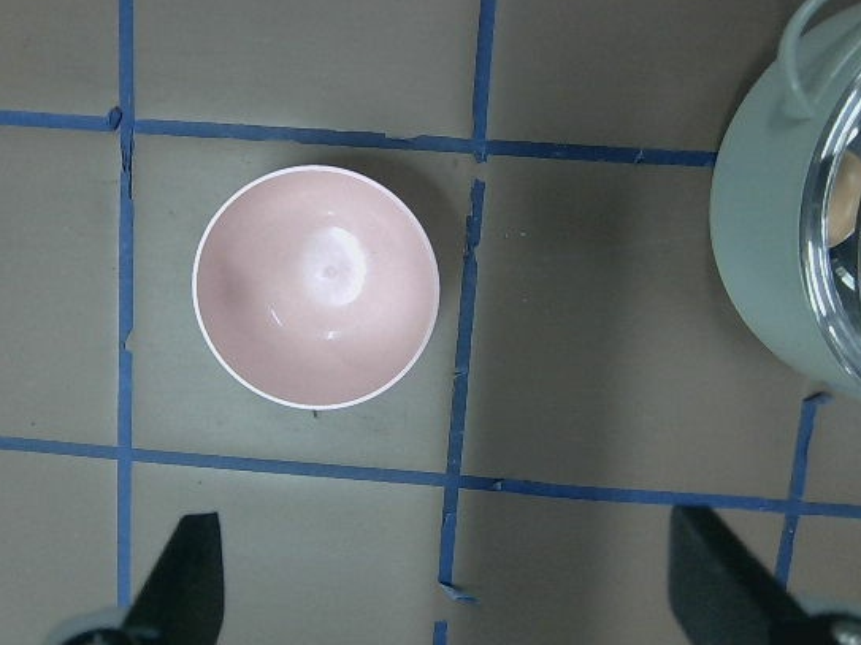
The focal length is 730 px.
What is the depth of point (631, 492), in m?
0.520
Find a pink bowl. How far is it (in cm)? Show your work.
Pixel: (317, 273)
Endpoints: (192, 287), (438, 287)
Apparent size = 438 − 192 = 246 px
Physical size ≈ 15.3 cm
Distance from the camera = focal length × physical size ÷ apparent size = 730 × 15.3 ÷ 246 = 45.4 cm
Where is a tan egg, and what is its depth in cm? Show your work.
Pixel: (845, 194)
Endpoints: (835, 244), (855, 156)
Apparent size = √((855 − 835)² + (244 − 156)²) = 90 px
Physical size ≈ 4.5 cm
Distance from the camera = focal length × physical size ÷ apparent size = 730 × 4.5 ÷ 90 = 36.5 cm
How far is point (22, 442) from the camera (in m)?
0.542
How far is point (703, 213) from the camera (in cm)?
48.6
